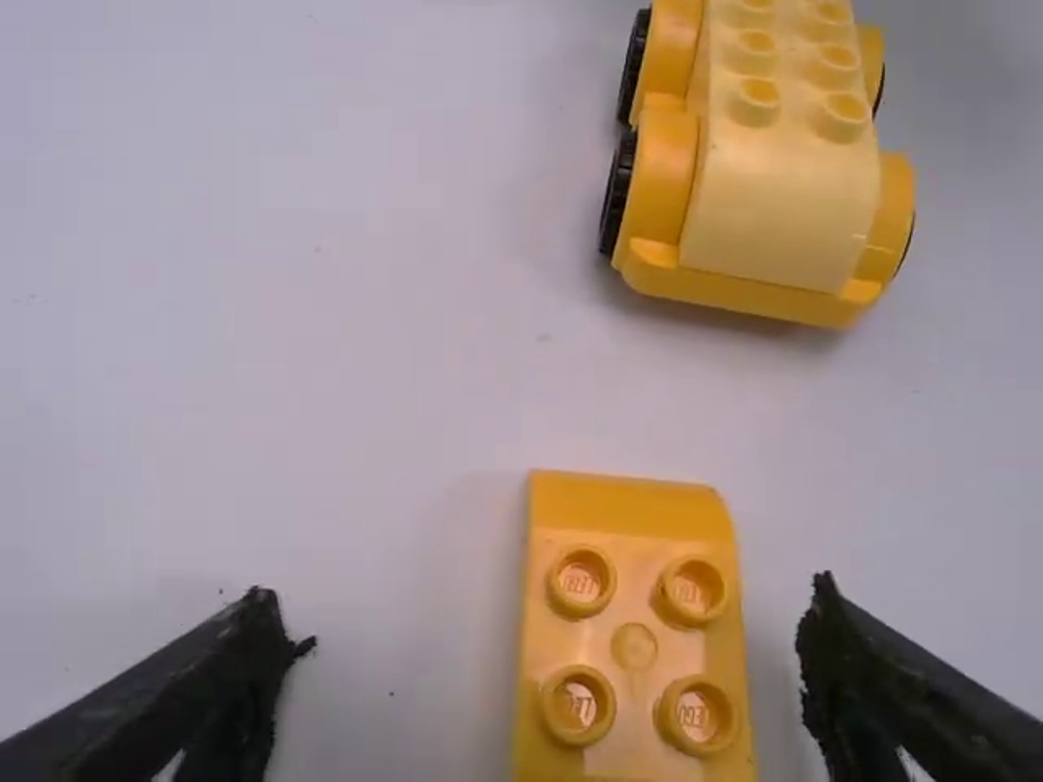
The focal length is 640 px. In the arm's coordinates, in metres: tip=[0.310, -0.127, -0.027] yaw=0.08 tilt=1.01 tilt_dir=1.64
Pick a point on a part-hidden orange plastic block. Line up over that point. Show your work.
Part-hidden orange plastic block: pixel (631, 668)
Spot straight below the gripper: (538, 627)
Error right in the image ≈ 0.013 m
Error up in the image ≈ -0.006 m
Image right, in the arm's axes = (cos(yaw), sin(yaw)) = (cos(0.08), sin(0.08)) = (0.997, 0.080)
Image up, in the arm's axes = (-sin(yaw), cos(yaw)) = (-0.080, 0.997)
Move = error right · image right + error up · image up = 0.013 · (0.997, 0.080) + (-0.006) · (-0.080, 0.997) = (0.013, -0.005) m
Target = tip + move = (0.310, -0.127) + (0.013, -0.005) = (0.323, -0.132) m
Length of the move = √(0.013² + (-0.005)²) = 0.014 m
Lined up already (within 0.02 m)? 0.014 < 0.02, so yes
